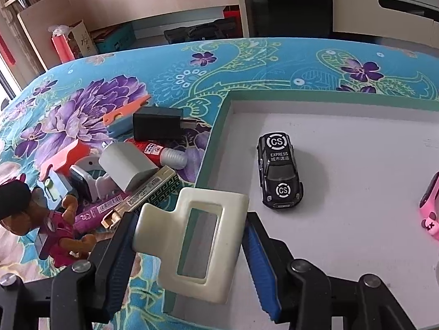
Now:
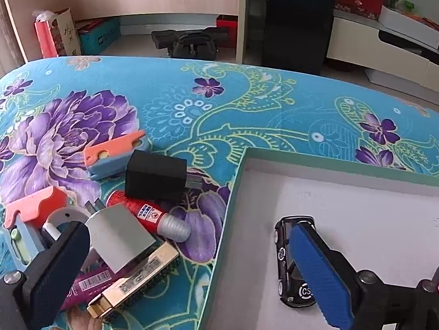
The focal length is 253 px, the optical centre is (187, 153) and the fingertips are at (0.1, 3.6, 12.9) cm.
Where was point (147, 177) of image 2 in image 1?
[148, 120]
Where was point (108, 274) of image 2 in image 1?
[120, 197]
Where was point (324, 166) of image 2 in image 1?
[300, 99]
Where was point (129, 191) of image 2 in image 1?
[137, 135]
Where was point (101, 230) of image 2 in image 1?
[112, 154]
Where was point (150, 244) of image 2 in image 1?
[153, 168]
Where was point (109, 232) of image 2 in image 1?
[117, 154]
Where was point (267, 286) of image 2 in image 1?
[252, 196]
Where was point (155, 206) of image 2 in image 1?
[158, 144]
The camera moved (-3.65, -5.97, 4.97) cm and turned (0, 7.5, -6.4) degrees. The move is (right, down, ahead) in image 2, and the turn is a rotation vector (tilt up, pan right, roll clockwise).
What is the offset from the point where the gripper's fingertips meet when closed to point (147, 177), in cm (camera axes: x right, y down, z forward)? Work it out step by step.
In image 1: (148, 120)
Lens distortion: small
Without the rotation = (148, 120) rotated by (0, -7.5, 6.4) degrees = (117, 113)
Parallax in y = 113 − 177 = -64 px
Pixels from centre = 113 − 153 = -40 px
Depth = (focal length × move down − pixels from centre × move ahead) ÷ parallax = (253 × (-5.97) − (-40) × 4.97) ÷ (-64) = (-1510.41 − (-198.8)) ÷ (-64) = -1311.61 ÷ (-64) = 20.5 cm
Right of the camera = (x − centre x) × depth ÷ focal length = (147 − 187) × 20.5 ÷ 253 = -3.2 cm
Down from the camera = (y − centre y) × depth ÷ focal length = (177 − 153) × 20.5 ÷ 253 = 1.9 cm
From the fingertips = (right, down, depth) − fingertips = (-3.2, 1.9, 20.5) − (0.1, 3.6, 12.9) = (-3.3, -1.7, 7.6) cm
Between the fingers? no
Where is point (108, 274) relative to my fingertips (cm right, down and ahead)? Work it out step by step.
In image 1: (120, 197)
Lens distortion: too large to triangulate
Depth ≈ 17.2 cm
Right of the camera ≈ -6.1 cm
Down from the camera ≈ 9.3 cm
From the fingertips = (right, down, depth) − fingertips = (-6.1, 9.3, 17.2) − (0.1, 3.6, 12.9) = (-6.2, 5.7, 4.3) cm
Between the fingers? no
